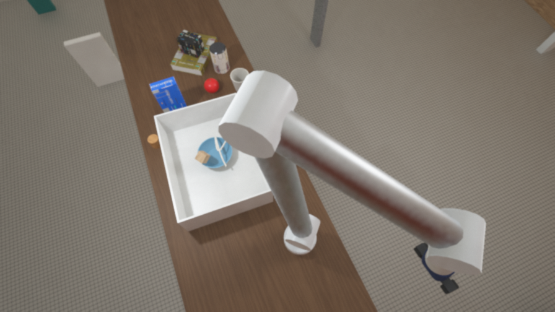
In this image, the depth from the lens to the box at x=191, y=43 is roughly 1.2 m.
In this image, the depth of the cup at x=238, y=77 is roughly 1.2 m.
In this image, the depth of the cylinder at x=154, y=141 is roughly 1.1 m.
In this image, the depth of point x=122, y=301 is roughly 1.7 m.
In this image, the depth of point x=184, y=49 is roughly 1.3 m.
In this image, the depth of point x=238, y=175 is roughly 1.1 m.
